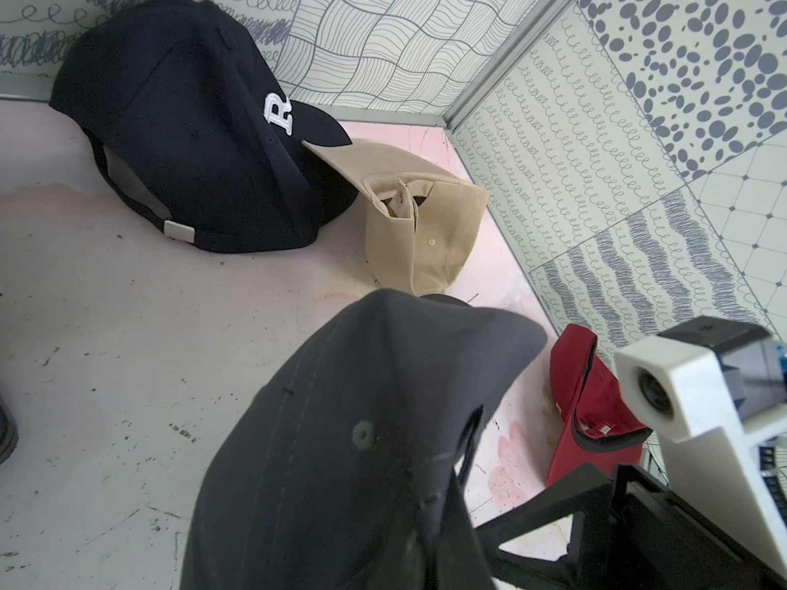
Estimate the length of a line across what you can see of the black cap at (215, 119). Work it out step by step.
Physical span ≈ 16.6 cm
Opposite edges: (127, 206), (269, 67)
Apparent span = √((269 - 127)² + (206 - 67)²) = 199 px
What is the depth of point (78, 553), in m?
0.179
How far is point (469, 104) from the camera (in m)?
0.672
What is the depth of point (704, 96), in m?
0.465
